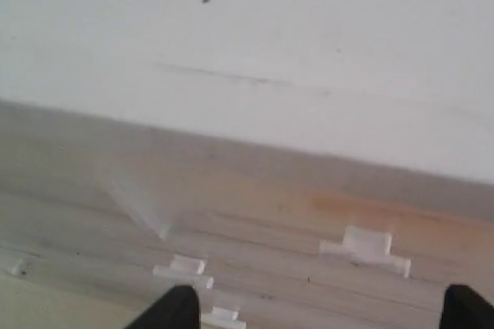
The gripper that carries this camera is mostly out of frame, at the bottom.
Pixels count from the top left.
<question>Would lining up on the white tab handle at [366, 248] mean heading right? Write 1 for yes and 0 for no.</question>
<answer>1</answer>
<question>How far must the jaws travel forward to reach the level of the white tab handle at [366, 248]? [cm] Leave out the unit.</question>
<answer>4.1</answer>
